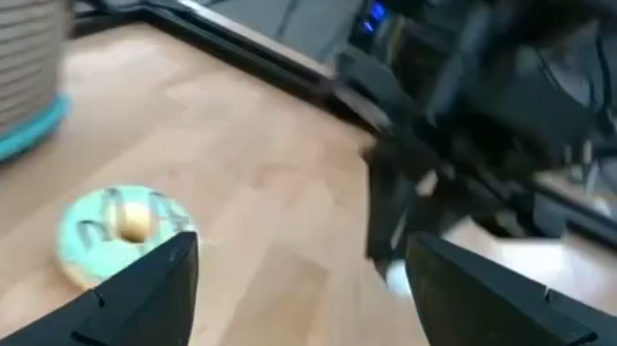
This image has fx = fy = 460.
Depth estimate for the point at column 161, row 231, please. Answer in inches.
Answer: 10.5 in
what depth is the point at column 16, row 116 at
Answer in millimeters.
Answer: 279 mm
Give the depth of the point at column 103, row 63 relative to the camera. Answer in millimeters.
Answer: 458 mm
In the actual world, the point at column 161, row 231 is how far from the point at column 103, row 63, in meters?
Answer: 0.273 m
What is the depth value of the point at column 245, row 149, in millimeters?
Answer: 439 mm
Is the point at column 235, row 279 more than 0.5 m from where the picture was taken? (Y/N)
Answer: N
